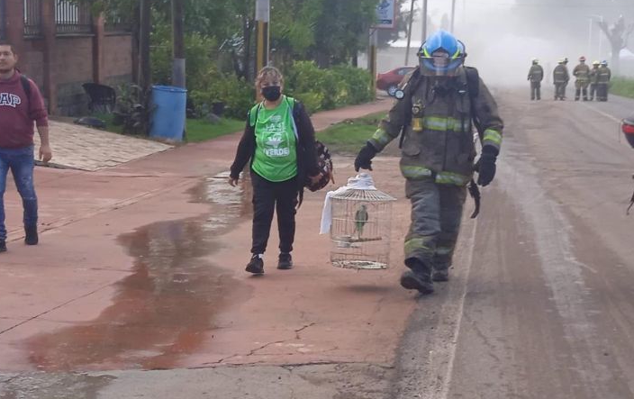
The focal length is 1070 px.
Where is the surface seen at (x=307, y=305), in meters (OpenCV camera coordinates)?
(-0.07, 0.75, 7.55)

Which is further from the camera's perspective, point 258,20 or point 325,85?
point 325,85

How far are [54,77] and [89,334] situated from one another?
16022 millimetres

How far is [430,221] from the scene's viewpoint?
25.6ft

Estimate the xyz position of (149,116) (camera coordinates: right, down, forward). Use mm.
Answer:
(-3018, -1489, 19312)

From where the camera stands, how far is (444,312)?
7341 mm

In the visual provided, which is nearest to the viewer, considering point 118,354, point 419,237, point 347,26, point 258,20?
point 118,354

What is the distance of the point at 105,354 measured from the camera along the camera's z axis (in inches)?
250

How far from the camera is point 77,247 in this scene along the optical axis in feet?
31.8

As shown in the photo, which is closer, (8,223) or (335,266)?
(335,266)

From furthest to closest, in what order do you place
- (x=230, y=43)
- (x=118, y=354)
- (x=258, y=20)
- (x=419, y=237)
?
(x=230, y=43)
(x=258, y=20)
(x=419, y=237)
(x=118, y=354)

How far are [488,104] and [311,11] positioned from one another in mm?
26125

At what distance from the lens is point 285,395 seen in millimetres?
5537

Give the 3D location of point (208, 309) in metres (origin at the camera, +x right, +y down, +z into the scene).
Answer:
(-0.75, 0.76, 7.46)

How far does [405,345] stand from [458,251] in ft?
10.7

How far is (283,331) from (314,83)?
2502 centimetres

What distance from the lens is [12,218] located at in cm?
1113

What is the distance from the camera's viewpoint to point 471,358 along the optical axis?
20.5ft

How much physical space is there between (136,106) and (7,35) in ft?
10.0

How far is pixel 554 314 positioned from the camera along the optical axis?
287 inches

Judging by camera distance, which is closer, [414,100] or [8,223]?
[414,100]

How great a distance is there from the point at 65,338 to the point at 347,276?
8.50 feet

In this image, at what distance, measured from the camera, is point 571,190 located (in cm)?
1389
